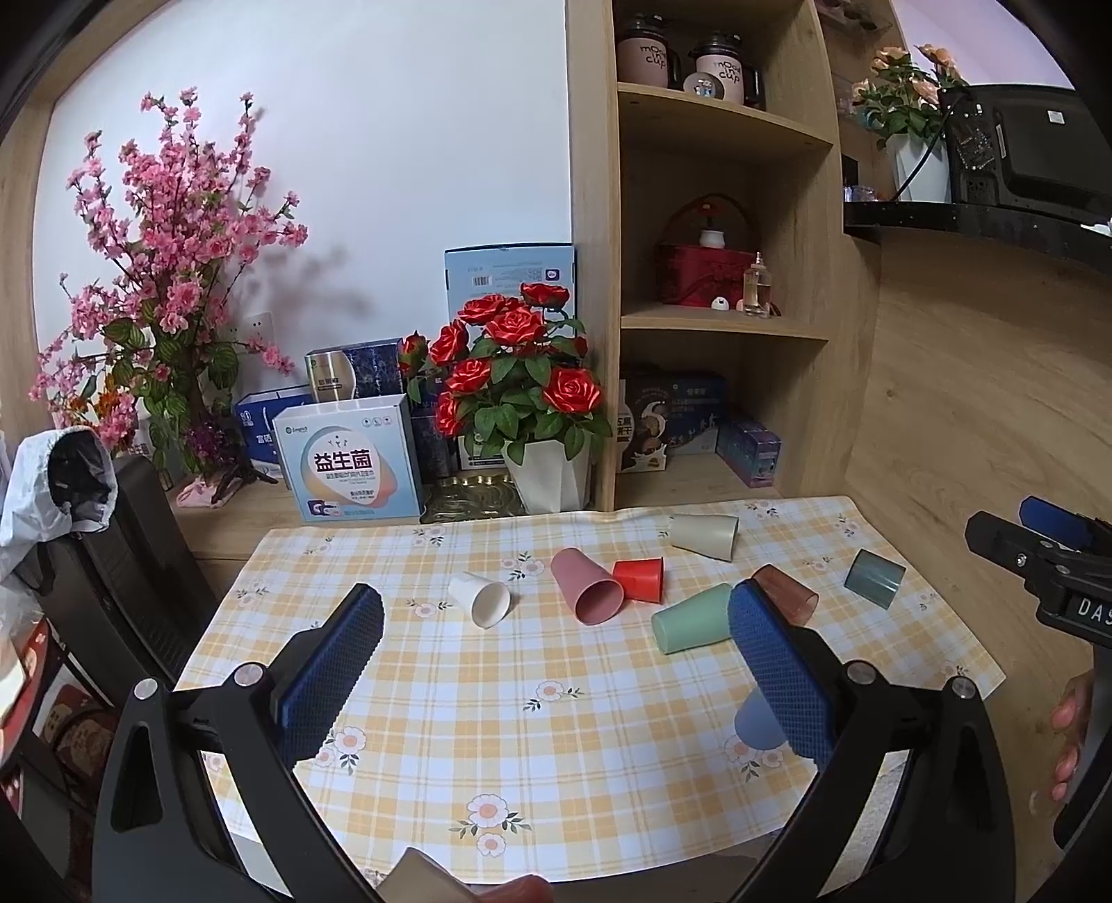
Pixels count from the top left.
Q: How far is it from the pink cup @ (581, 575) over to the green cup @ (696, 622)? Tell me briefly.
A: Best guess: 15.7 cm.
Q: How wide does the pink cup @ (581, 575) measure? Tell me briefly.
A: 6.2 cm or so.
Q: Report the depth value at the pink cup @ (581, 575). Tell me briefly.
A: Approximately 53.0 cm.
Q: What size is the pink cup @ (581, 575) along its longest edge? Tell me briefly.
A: It's 11.3 cm long.
